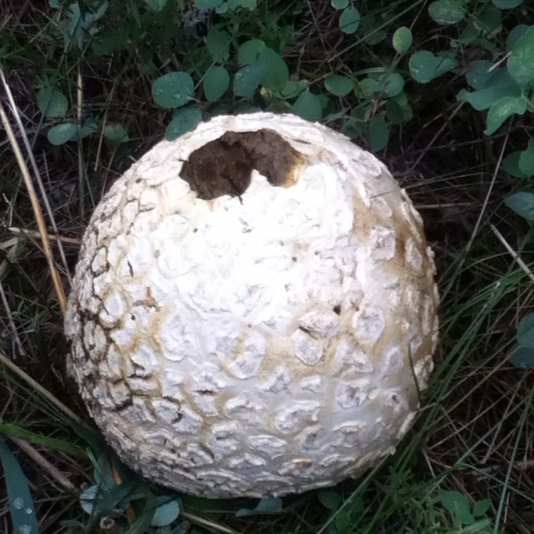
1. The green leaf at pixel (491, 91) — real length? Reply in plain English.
It's about 3.0 cm long.
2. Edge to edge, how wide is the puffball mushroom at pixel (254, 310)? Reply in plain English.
roughly 18.7 cm
